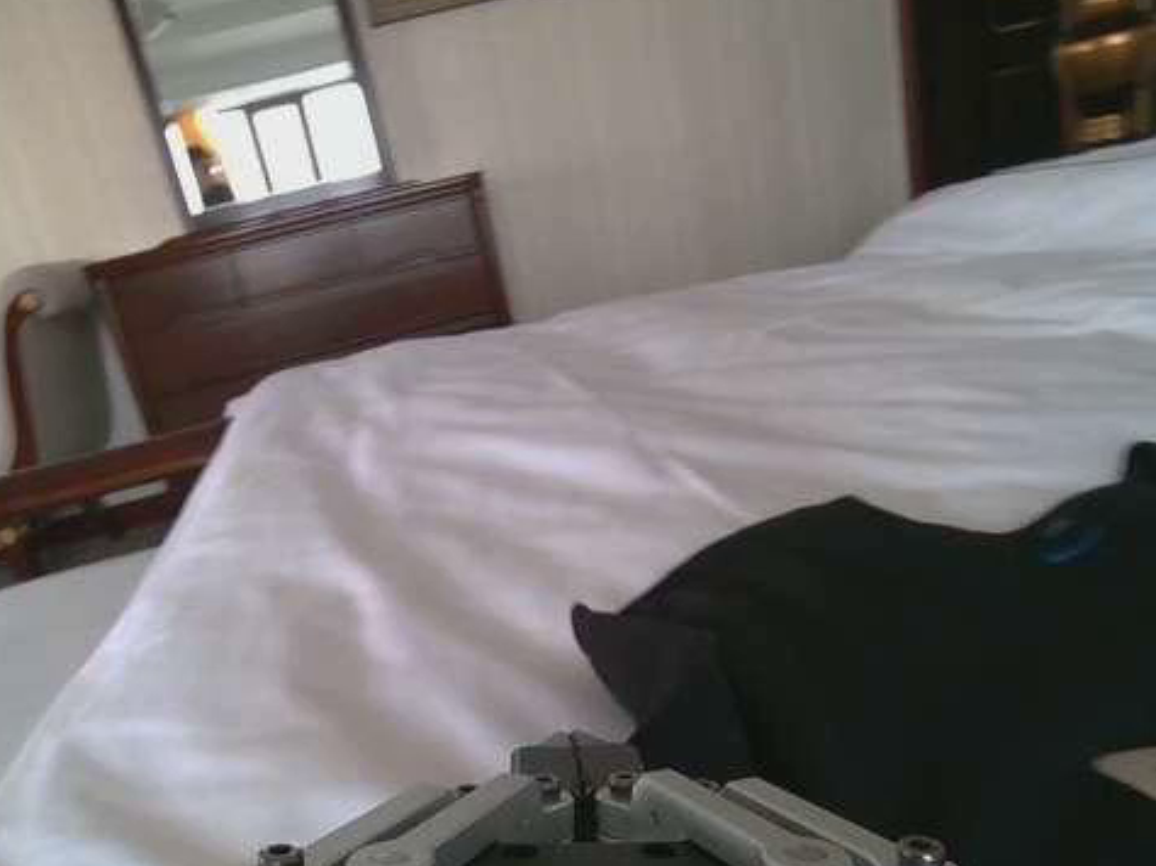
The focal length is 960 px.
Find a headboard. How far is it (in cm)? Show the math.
Position in the image: (212, 310)
Opposite edges: (120, 352), (489, 236)
Size in pixels = √((489 - 120)² + (352 - 236)²) = 387 px
Physical size ≈ 112.8 cm
Depth = focal length · physical size / size in pixels = 960 · 112.8 / 387 = 279.8 cm
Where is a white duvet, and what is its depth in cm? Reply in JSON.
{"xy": [344, 636], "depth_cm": 48.2}
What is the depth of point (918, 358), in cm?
75.3
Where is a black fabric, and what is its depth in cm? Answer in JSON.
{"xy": [947, 684], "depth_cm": 33.8}
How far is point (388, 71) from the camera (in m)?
3.082
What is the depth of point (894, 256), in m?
1.369
